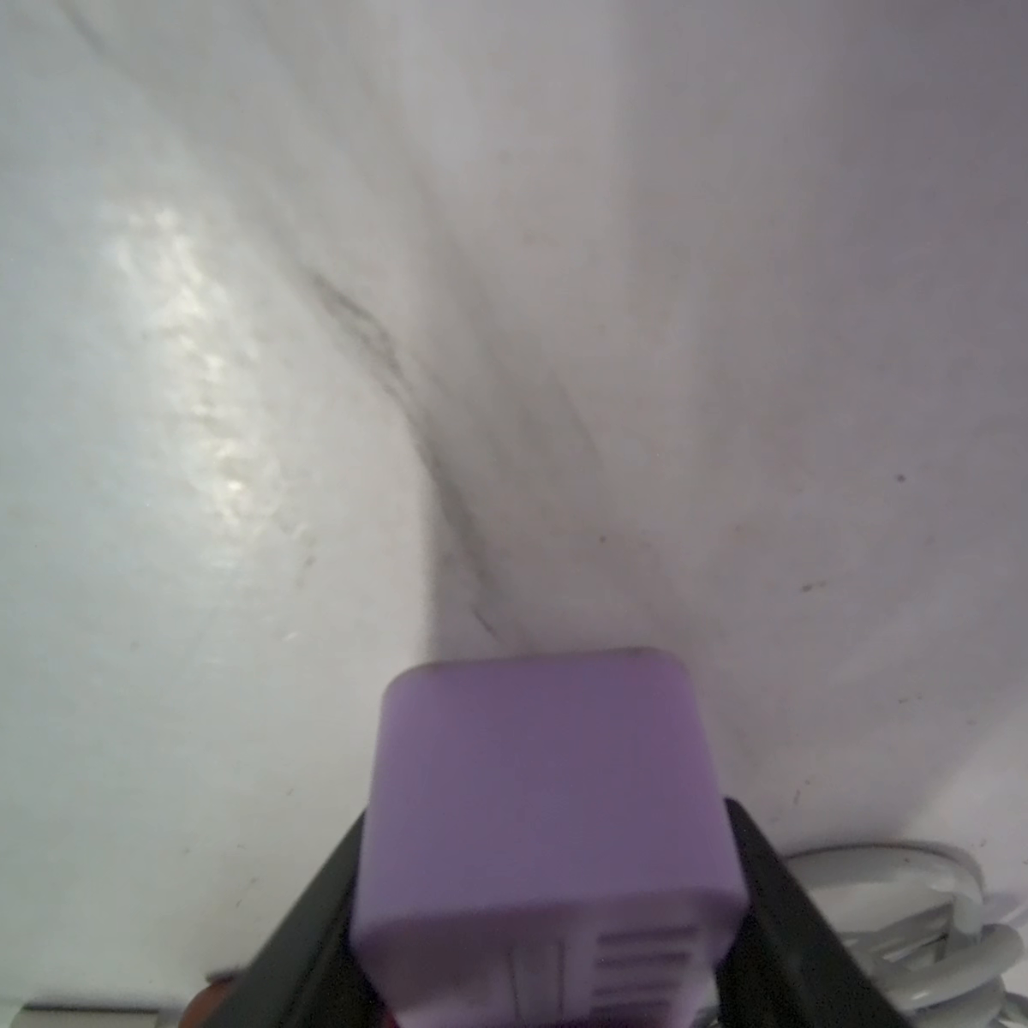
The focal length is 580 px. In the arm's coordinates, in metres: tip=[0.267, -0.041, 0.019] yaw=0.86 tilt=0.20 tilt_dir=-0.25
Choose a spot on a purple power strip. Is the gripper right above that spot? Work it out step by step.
Purple power strip: pixel (540, 765)
Spot straight below the gripper: (560, 830)
Gap right in the image ≈ -0.003 m
Gap up in the image ≈ 0.029 m
Image right, in the arm's axes = (cos(yaw), sin(yaw)) = (cos(0.86), sin(0.86)) = (0.652, 0.758)
Image up, in the arm's axes = (-sin(yaw), cos(yaw)) = (-0.758, 0.652)
Move = gap right * image right + gap up * image up = -0.003 * (0.652, 0.758) + 0.029 * (-0.758, 0.652) = (-0.024, 0.017) m
Target = tip + move = (0.267, -0.041) + (-0.024, 0.017) = (0.243, -0.024) m
Distance to move = sqrt((-0.024)^2 + 0.017^2) = 0.029 m
Lined up (within 0.02 m)? 0.029 >= 0.02, so no
